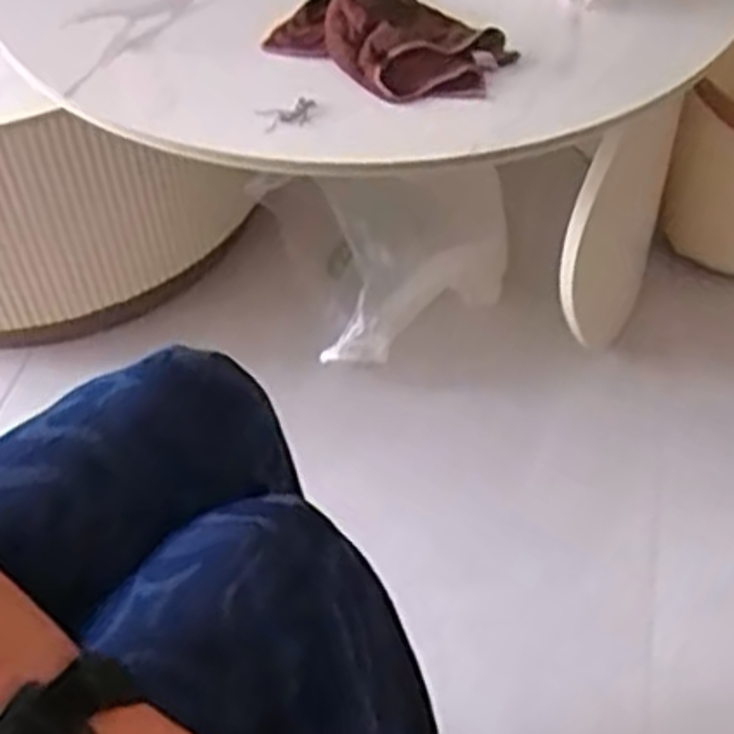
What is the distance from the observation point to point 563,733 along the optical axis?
104.2 cm

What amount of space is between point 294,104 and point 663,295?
0.663 m

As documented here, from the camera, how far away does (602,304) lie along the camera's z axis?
1.334 metres

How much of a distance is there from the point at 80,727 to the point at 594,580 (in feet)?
2.708

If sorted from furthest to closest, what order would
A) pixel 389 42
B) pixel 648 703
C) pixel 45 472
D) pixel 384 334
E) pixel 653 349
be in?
pixel 653 349 > pixel 384 334 > pixel 648 703 > pixel 389 42 > pixel 45 472

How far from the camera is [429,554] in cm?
116.7

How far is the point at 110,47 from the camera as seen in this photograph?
99.0cm

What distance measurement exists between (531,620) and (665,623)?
139mm

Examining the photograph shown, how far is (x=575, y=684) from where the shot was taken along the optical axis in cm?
107.7

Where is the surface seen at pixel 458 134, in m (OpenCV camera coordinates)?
(0.076, -0.191, 0.864)

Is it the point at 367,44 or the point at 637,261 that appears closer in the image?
the point at 367,44

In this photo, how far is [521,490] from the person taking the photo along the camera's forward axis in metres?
1.197

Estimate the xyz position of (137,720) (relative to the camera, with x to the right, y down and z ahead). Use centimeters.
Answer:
(-8.8, 13.5, 41.0)

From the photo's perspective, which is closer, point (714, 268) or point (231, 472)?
point (231, 472)

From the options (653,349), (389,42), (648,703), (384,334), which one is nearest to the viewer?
(389,42)

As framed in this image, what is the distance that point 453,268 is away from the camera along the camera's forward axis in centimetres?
126.6

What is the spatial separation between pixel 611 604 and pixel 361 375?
0.381 metres

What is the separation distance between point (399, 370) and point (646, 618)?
38.9cm

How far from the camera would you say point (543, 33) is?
1004 millimetres

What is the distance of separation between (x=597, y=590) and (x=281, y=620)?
704 millimetres

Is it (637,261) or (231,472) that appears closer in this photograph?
(231,472)

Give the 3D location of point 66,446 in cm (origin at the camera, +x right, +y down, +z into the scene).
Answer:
(-15.1, 4.0, 54.0)

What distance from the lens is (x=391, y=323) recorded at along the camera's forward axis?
1248 millimetres
